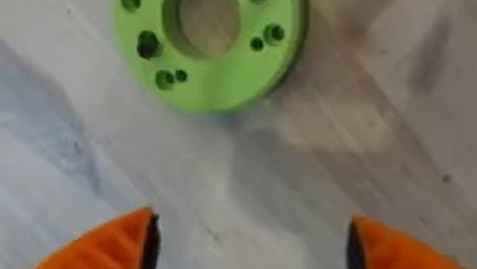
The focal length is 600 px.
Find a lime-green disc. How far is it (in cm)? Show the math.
Location: (199, 83)
Opposite edges: (116, 25), (305, 25)
Span in pixels = 305 - 116 = 189 px
Real span ≈ 8.7 cm
Depth = focal length · real span / span in pixels = 600 · 8.7 / 189 = 27.6 cm
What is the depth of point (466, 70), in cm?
26.6
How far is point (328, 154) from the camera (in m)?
0.298
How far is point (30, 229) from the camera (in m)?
0.365
